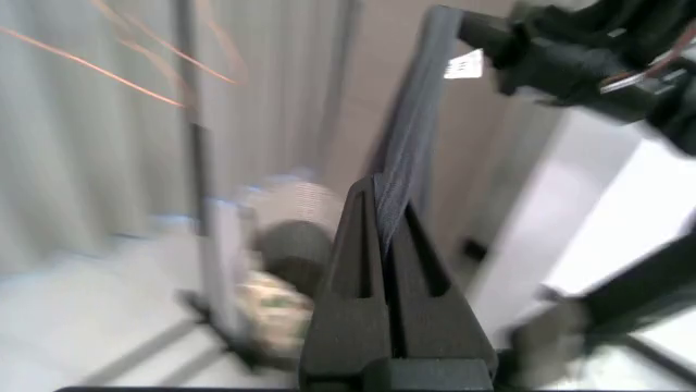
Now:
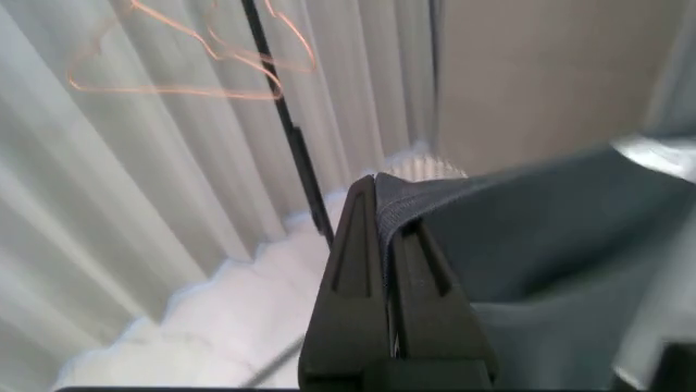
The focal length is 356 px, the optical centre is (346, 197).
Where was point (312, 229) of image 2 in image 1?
[184, 233]
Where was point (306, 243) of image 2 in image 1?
[177, 247]
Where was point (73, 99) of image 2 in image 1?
out of view
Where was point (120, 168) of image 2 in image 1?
out of view
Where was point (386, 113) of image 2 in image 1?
[280, 135]
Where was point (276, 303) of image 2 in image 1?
[130, 305]
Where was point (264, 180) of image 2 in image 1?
[142, 173]
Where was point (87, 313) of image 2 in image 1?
out of view
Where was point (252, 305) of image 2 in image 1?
[99, 306]
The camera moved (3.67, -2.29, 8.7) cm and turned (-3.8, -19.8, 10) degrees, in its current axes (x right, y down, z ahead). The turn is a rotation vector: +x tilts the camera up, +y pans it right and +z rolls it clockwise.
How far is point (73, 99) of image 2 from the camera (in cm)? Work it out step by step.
Match in image 1: out of view, so can't triangulate
Depth by eye ≈ 96.4 cm
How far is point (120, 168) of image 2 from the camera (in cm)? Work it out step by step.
Match in image 1: out of view, so can't triangulate
Depth by eye ≈ 109.1 cm
